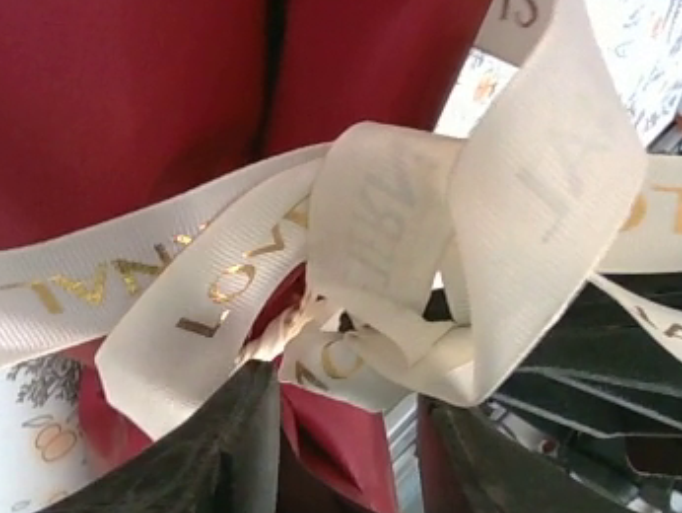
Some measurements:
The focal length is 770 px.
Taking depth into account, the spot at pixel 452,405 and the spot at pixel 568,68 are 2.2 inches apart.
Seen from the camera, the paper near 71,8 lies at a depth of 4.3 inches.
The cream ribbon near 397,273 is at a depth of 5.1 inches.
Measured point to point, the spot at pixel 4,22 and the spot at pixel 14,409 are 5.0 inches apart.
